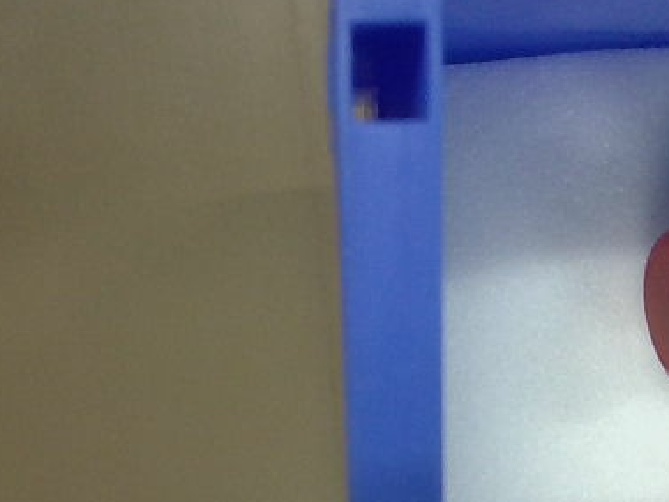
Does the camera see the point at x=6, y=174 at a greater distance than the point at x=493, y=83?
Yes.

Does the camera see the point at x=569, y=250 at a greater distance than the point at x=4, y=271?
No.

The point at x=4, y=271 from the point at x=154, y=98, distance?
3.5in.

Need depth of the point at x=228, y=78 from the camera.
11.8in.

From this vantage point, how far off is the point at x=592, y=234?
10.5in.

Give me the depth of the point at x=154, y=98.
12.0in.

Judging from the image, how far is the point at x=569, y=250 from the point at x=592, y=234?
0.3in.

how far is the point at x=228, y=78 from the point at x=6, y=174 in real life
3.7in.

